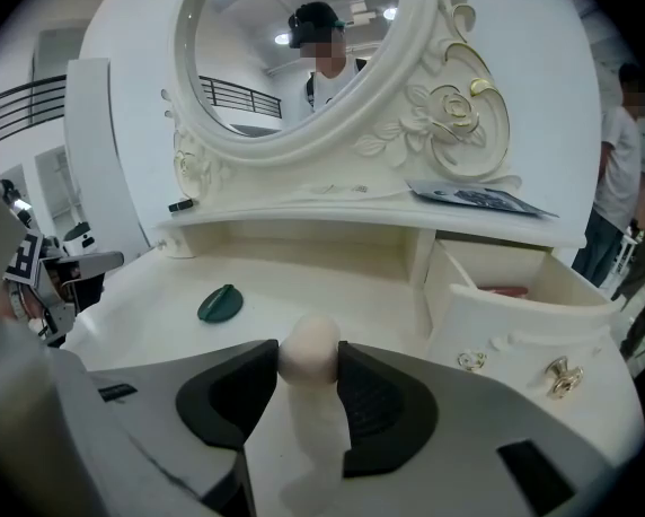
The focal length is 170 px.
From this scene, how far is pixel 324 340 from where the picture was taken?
0.098 meters

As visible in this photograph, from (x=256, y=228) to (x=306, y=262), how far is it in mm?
162

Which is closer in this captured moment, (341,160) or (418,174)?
(418,174)

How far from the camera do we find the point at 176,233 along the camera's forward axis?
26.5cm

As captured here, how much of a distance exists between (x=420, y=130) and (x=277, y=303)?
0.878ft

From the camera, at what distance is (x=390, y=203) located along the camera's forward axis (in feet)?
0.443

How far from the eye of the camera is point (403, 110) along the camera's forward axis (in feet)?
0.530

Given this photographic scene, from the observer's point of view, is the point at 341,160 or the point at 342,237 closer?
the point at 341,160

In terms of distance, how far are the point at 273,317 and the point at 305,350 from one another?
78mm

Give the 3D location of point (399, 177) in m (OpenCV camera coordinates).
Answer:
(0.105, -0.108, 0.208)

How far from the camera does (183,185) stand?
333 millimetres

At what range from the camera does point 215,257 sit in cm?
28.7

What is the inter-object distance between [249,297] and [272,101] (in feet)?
18.231

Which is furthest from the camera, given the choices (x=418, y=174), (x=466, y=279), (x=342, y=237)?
(x=342, y=237)

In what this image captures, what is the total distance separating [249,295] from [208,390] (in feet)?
0.517

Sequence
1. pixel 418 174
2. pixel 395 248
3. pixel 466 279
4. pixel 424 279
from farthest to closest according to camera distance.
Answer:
pixel 395 248 → pixel 418 174 → pixel 424 279 → pixel 466 279

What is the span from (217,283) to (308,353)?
0.631 ft

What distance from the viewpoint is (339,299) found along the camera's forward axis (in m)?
0.175

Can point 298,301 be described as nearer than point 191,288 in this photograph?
Yes

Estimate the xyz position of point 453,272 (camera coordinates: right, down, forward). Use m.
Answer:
(0.087, 0.009, 0.098)

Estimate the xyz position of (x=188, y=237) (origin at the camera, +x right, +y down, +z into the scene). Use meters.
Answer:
(-0.263, -0.041, 0.277)

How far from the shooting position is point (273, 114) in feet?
12.201

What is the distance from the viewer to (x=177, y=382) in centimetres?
4.2
